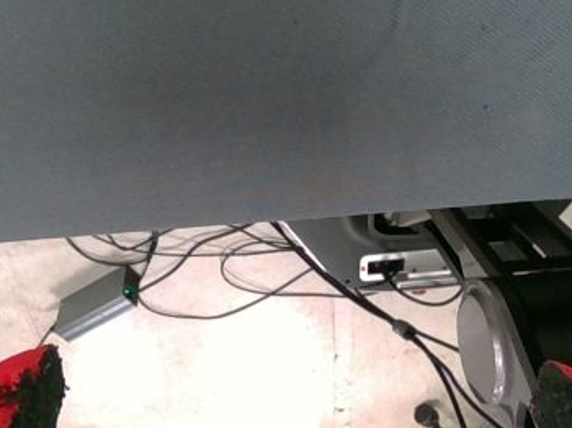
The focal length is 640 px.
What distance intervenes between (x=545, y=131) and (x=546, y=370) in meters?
0.139

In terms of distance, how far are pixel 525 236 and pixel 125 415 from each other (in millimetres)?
1384

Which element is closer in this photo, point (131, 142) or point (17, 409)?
point (17, 409)

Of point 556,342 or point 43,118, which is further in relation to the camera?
point 556,342

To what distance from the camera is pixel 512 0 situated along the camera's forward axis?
18.7 centimetres

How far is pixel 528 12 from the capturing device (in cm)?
19.0

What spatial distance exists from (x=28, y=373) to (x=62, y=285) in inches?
57.08

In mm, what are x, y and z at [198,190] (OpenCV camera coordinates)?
(-30, -8, 217)

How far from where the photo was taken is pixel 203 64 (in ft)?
0.619

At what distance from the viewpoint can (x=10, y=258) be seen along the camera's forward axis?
1375 millimetres

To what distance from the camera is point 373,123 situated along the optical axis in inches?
8.19

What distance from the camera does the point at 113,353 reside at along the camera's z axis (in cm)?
158.7

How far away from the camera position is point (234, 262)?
4.684 ft

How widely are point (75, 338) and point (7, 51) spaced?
1.492 meters

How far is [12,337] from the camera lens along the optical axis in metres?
1.535

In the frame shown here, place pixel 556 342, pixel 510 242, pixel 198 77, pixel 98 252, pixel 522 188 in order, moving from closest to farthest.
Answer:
pixel 198 77, pixel 522 188, pixel 556 342, pixel 510 242, pixel 98 252

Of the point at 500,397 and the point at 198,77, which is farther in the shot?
the point at 500,397

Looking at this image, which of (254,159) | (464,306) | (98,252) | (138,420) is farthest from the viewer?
(138,420)

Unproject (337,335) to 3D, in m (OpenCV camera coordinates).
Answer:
(0.128, 0.310, 1.620)

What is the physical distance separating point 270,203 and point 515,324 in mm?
358

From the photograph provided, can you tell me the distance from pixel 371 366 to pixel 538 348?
1.246 meters

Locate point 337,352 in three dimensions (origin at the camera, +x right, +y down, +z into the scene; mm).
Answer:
(131, 360, 1659)

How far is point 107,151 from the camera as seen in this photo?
0.203m
